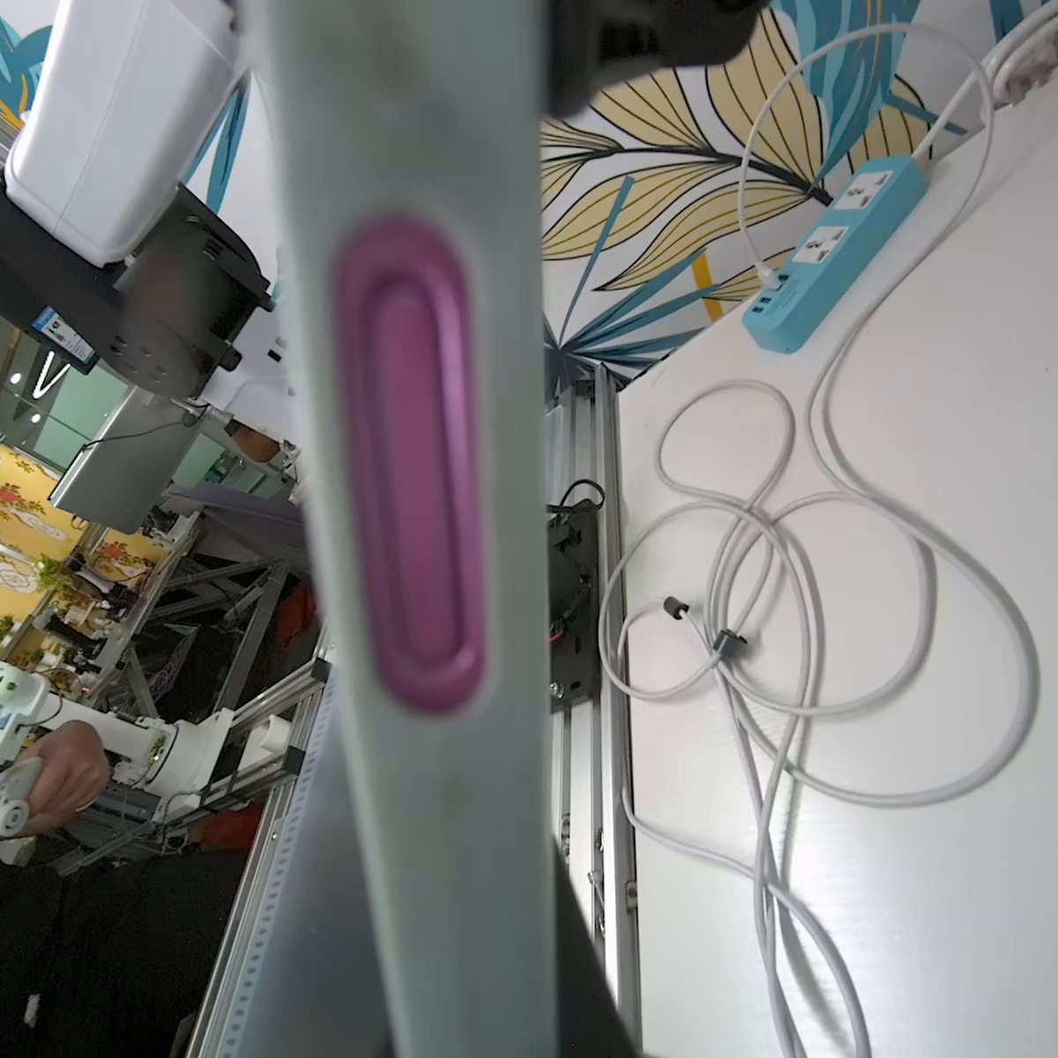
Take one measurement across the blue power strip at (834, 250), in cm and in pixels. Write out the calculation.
Physical size: about 5.2 cm
Opposite edges: (811, 231), (861, 272)
Apparent size = sqrt((861 - 811)^2 + (272 - 231)^2) = 65 px
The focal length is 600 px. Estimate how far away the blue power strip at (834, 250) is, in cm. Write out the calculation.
Distance = focal length * physical size / apparent size = 600 * 5.2 / 65 = 48.0 cm
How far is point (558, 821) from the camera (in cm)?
43.9
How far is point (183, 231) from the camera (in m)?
0.318
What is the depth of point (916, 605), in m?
0.326
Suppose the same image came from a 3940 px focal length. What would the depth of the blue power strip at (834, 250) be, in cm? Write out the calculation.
Distance = focal length * physical size / apparent size = 3940 * 5.2 / 65 = 315.2 cm
